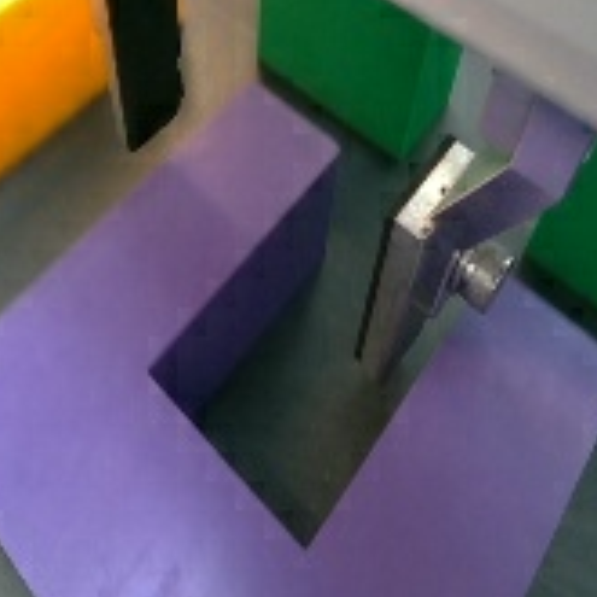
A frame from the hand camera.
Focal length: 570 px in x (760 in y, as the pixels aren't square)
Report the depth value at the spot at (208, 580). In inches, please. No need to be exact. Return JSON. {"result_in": 4}
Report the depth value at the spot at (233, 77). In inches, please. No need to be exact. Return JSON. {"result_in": 8}
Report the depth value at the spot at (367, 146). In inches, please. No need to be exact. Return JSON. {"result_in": 7}
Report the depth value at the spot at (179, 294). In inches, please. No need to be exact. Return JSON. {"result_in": 5}
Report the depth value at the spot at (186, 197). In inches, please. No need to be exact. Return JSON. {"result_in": 5}
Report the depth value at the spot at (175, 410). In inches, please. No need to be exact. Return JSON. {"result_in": 4}
